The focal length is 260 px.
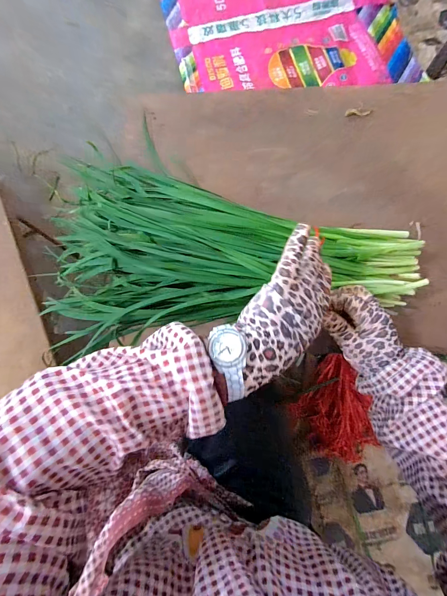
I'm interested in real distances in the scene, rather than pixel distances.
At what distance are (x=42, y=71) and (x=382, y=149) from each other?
1.127 m

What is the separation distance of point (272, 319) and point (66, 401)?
0.168m

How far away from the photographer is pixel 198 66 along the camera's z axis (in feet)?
3.185

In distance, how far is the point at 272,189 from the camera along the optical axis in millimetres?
436

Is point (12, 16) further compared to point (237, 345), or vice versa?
point (12, 16)

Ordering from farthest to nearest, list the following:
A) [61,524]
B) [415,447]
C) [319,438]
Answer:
[319,438]
[415,447]
[61,524]

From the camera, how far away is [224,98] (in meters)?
0.490

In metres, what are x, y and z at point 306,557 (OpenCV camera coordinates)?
(0.080, 0.250, 0.252)

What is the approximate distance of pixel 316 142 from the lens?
1.476 ft

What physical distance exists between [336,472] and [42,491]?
75.5cm

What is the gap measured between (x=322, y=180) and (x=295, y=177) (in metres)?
0.044

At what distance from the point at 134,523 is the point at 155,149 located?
556 mm

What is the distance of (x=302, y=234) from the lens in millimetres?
233

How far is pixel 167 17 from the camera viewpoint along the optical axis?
1024 mm

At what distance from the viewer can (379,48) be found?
948 mm

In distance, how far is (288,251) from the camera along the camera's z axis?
0.765ft

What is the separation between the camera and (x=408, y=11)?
1004 mm

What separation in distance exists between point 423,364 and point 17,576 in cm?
36.5

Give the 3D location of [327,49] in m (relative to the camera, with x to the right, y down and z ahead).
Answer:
(0.376, -0.901, 0.949)

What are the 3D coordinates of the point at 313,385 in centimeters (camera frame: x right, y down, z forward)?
(25.5, 24.9, 74.4)

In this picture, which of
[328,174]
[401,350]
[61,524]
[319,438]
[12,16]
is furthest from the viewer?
[12,16]

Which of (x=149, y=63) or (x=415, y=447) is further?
(x=149, y=63)

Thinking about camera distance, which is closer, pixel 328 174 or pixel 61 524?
pixel 61 524
